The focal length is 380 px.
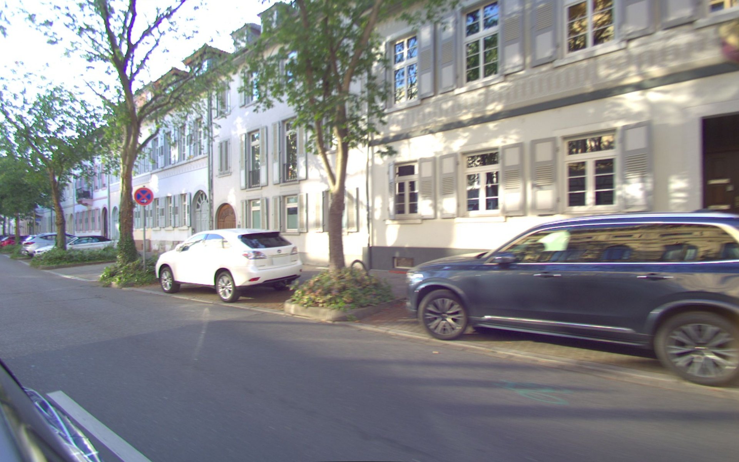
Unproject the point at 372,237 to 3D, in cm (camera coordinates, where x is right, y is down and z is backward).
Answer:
(28, 27, -1285)

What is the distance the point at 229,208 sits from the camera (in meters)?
19.7

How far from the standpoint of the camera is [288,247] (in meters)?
9.62

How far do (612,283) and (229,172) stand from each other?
18101 millimetres

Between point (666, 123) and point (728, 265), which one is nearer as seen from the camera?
point (728, 265)

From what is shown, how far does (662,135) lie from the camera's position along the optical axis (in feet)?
25.0

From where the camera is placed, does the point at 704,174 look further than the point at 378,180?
No

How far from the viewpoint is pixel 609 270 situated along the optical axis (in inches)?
173

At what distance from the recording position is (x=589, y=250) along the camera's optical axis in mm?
5741

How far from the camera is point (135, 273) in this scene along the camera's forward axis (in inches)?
504

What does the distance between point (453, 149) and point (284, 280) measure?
19.0 feet

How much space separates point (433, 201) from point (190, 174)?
55.3 feet

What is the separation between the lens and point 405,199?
12.6 m

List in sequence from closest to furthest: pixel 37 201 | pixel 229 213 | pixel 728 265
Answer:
pixel 728 265
pixel 229 213
pixel 37 201

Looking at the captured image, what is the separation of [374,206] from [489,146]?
4.24m

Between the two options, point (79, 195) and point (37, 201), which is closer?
point (37, 201)

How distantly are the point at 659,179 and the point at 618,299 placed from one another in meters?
4.86

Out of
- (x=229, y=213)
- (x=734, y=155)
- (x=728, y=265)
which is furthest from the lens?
(x=229, y=213)

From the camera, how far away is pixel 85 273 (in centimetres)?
1714

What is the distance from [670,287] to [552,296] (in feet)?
3.78

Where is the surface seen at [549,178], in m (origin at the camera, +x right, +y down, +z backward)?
(4.35, -1.17, -8.98)

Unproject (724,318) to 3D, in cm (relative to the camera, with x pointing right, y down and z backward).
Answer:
(373, 89, -397)

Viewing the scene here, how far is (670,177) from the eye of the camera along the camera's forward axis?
298 inches
